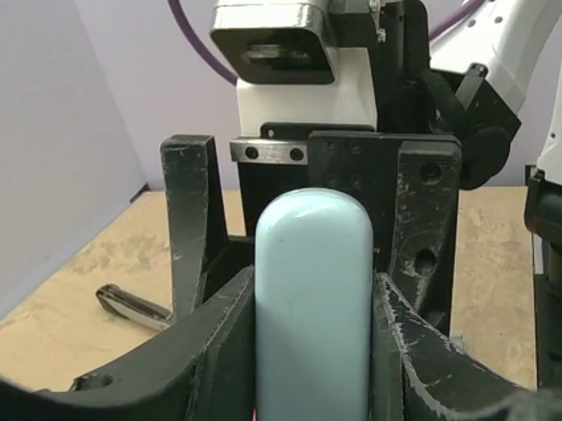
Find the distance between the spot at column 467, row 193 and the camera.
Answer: 76.2 centimetres
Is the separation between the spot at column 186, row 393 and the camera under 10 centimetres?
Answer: Yes
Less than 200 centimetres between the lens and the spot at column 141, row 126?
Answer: Yes
